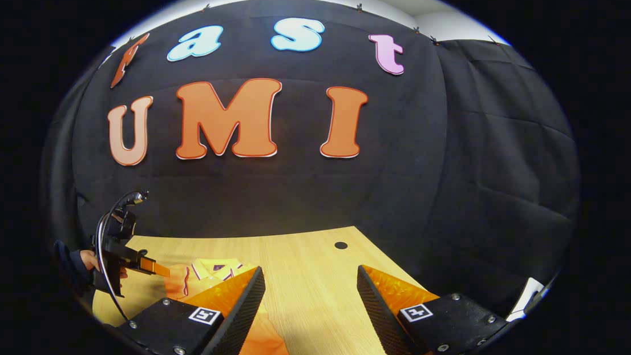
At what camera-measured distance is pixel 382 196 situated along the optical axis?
31.41 inches

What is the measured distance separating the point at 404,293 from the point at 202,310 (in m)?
0.120

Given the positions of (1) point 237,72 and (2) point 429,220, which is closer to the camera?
(1) point 237,72

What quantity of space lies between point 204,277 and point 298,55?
878 millimetres

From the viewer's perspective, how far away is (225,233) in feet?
2.166

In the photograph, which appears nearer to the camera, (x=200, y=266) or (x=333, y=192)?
(x=200, y=266)

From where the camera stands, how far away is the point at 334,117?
0.621 meters

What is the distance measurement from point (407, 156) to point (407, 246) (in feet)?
1.907

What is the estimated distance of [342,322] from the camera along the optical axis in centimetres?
28.5

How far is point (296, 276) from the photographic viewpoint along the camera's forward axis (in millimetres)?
464

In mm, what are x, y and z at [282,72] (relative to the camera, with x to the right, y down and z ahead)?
(-104, -408, 523)

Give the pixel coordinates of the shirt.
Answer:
(259, 347)

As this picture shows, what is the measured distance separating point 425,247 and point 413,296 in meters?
0.935

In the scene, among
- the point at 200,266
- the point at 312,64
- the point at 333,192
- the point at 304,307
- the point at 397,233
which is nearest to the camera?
the point at 304,307

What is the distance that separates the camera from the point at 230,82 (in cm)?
48.6

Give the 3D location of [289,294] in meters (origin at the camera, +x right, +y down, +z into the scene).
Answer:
(-0.064, 0.343, 0.383)

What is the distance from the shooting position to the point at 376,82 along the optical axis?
61.4 cm

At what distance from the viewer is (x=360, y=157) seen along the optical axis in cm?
70.1
